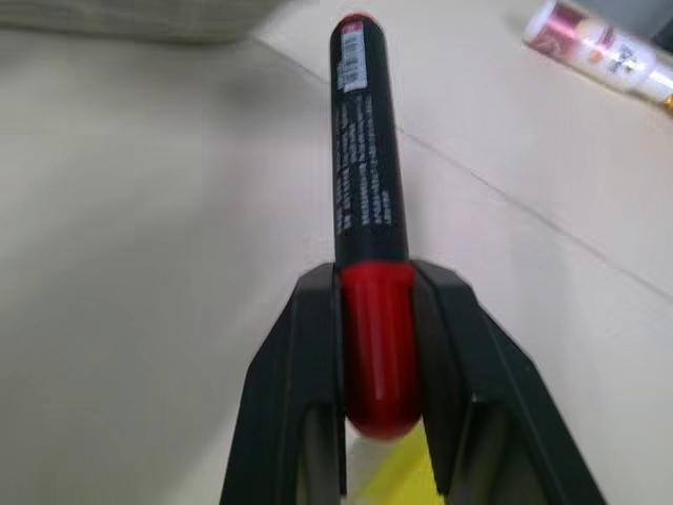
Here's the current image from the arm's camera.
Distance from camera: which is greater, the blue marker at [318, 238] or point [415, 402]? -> I can't spot any blue marker.
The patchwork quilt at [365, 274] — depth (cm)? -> I can't see the patchwork quilt here.
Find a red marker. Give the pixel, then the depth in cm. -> [368, 189], 9.6 cm
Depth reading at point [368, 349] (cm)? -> 7.5 cm.
